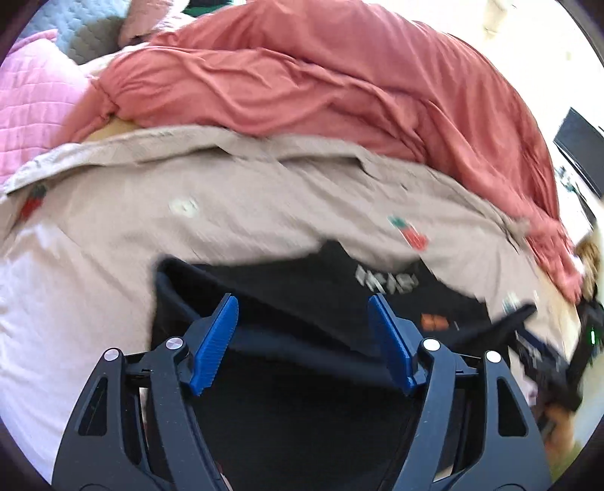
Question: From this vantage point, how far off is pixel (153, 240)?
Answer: 20.6 cm

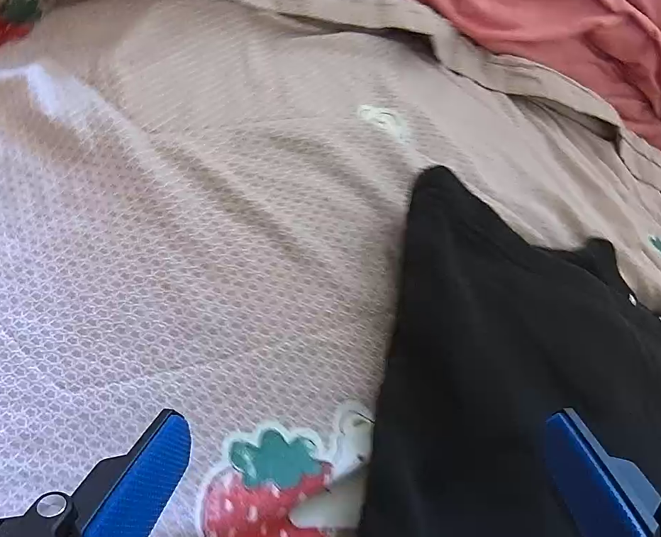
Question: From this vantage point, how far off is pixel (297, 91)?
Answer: 24.4 cm

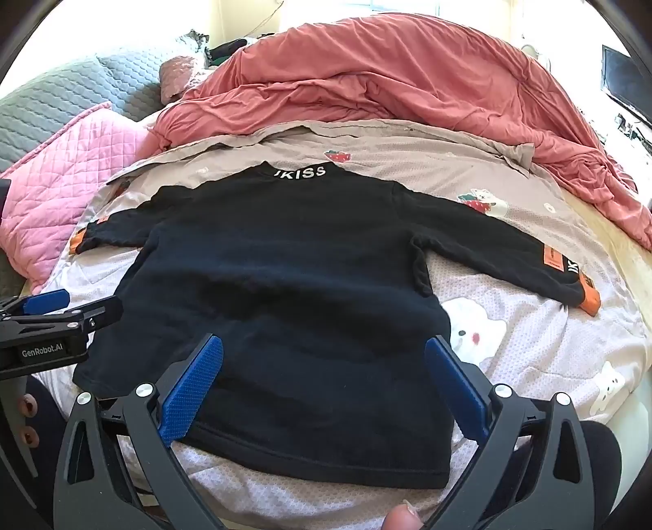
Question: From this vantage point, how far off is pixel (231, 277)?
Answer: 26.2 cm

